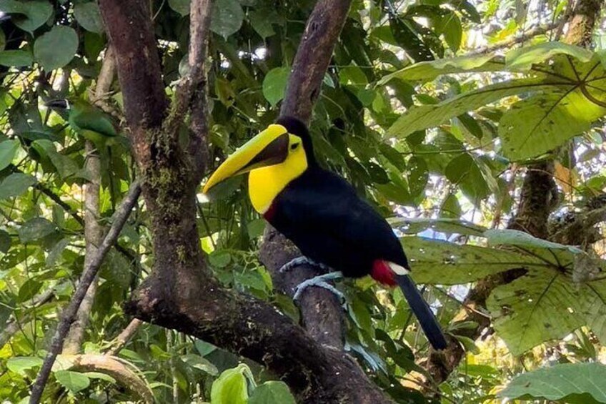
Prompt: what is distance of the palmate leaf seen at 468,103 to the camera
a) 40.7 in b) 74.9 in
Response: b) 74.9 in

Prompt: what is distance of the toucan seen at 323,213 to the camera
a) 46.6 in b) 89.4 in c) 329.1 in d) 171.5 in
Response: b) 89.4 in

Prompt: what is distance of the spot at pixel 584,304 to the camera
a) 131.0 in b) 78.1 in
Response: b) 78.1 in

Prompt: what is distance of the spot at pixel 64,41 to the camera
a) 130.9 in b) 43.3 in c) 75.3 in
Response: c) 75.3 in

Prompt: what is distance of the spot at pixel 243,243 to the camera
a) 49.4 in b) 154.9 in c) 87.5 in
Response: c) 87.5 in

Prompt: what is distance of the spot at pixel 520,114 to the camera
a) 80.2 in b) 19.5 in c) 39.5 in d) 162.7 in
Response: a) 80.2 in

